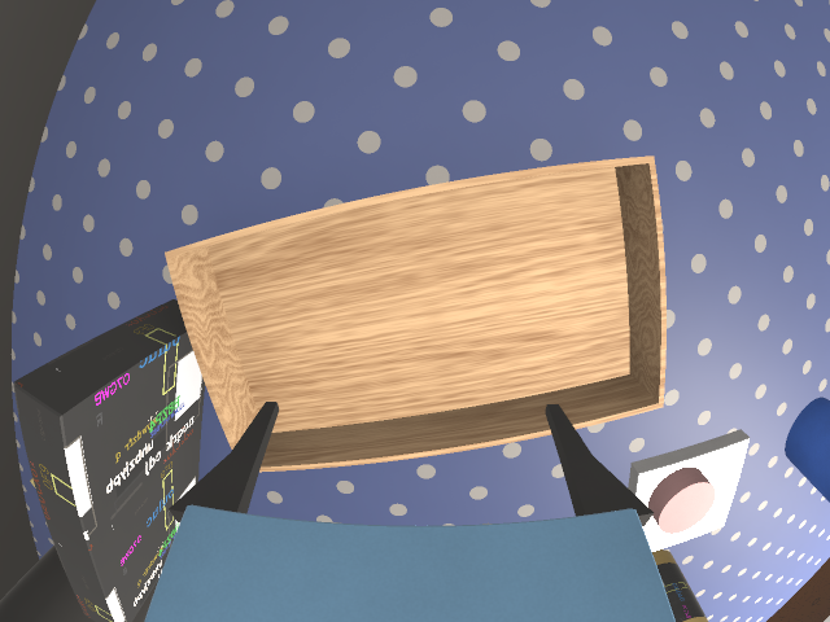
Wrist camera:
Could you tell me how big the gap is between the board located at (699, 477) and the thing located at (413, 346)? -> around 63 millimeters
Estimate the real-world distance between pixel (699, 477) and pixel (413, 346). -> around 195 millimeters
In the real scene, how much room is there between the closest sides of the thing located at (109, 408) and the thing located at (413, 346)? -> around 6 millimeters
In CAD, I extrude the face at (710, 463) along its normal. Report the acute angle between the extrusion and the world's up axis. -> around 0°
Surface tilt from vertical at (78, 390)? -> around 0°
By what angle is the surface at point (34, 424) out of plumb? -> around 90°
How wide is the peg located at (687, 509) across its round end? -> around 43 millimeters
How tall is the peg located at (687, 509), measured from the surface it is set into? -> around 17 millimeters
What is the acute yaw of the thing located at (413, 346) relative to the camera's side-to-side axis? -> around 11°
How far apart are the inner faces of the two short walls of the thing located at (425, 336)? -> around 207 millimeters
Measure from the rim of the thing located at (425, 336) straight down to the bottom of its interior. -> around 35 millimeters
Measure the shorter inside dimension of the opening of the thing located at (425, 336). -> around 110 millimeters
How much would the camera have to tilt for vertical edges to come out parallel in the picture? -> around 74°
